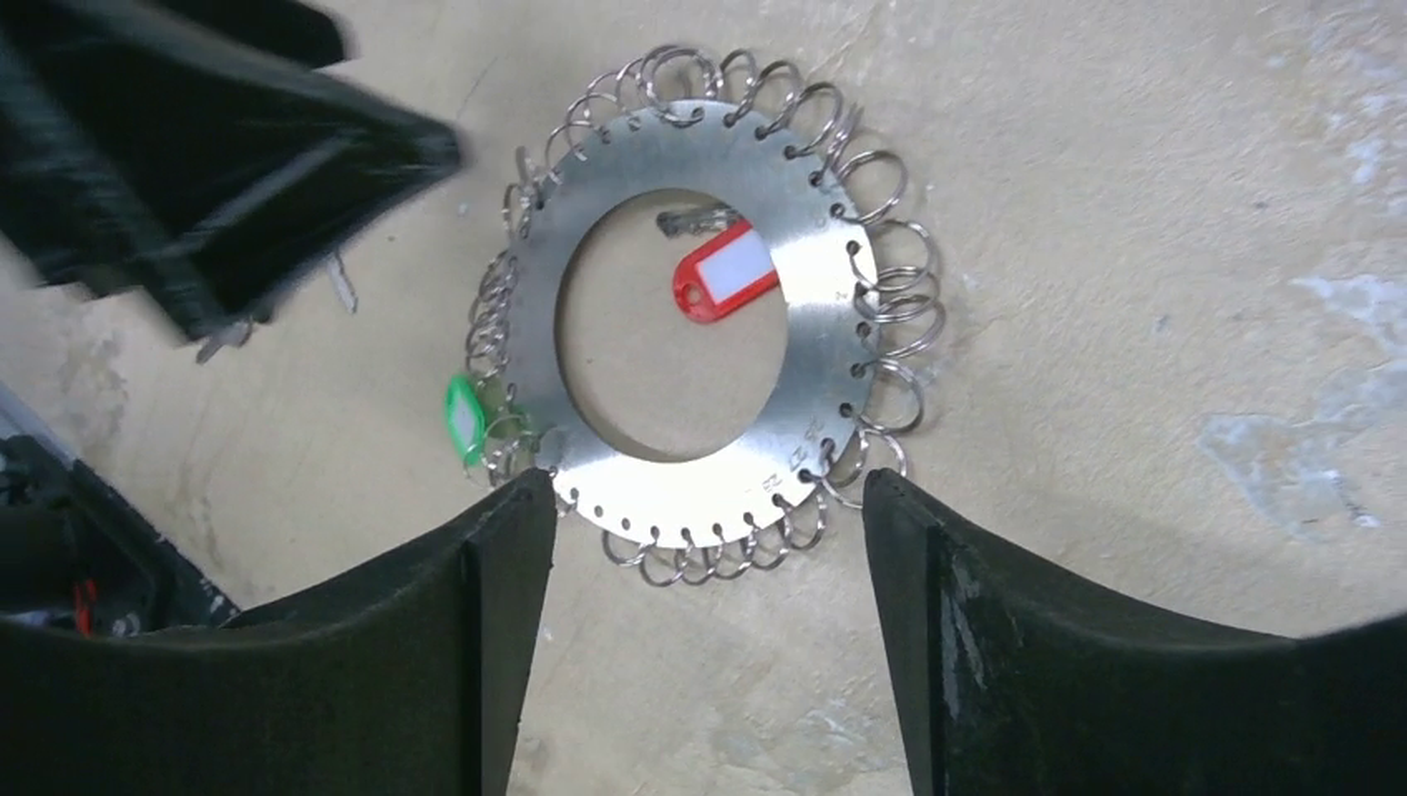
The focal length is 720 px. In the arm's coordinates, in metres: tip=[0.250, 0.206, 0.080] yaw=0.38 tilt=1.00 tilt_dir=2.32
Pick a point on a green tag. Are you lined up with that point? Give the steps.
Green tag: pixel (462, 402)
Where the gripper would land, going straight down: (826, 463)
Error right in the picture ≈ -0.141 m
Error up in the picture ≈ 0.019 m
Picture right, in the arm's axes = (cos(yaw), sin(yaw)) = (cos(0.38), sin(0.38)) = (0.929, 0.371)
Picture up, in the arm's axes = (-sin(yaw), cos(yaw)) = (-0.371, 0.929)
Move = error right * picture right + error up * picture up = -0.141 * (0.929, 0.371) + 0.019 * (-0.371, 0.929) = (-0.138, -0.035) m
New position = tip + move = (0.250, 0.206) + (-0.138, -0.035) = (0.112, 0.171) m
Length of the move = sqrt((-0.138)^2 + (-0.035)^2) = 0.142 m
Lined up (within 0.02 m)? 0.142 >= 0.02, so no
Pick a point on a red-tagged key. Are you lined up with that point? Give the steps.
Red-tagged key: pixel (725, 274)
Where the gripper would land, going straight down: (826, 463)
Error right in the picture ≈ -0.031 m
Error up in the picture ≈ 0.057 m
Picture right, in the arm's axes = (cos(yaw), sin(yaw)) = (cos(0.38), sin(0.38)) = (0.929, 0.371)
Picture up, in the arm's axes = (-sin(yaw), cos(yaw)) = (-0.371, 0.929)
Move = error right * picture right + error up * picture up = -0.031 * (0.929, 0.371) + 0.057 * (-0.371, 0.929) = (-0.050, 0.041) m
New position = tip + move = (0.250, 0.206) + (-0.050, 0.041) = (0.200, 0.247) m
Length of the move = sqrt((-0.050)^2 + 0.041^2) = 0.065 m
Lined up (within 0.02 m)? 0.065 >= 0.02, so no
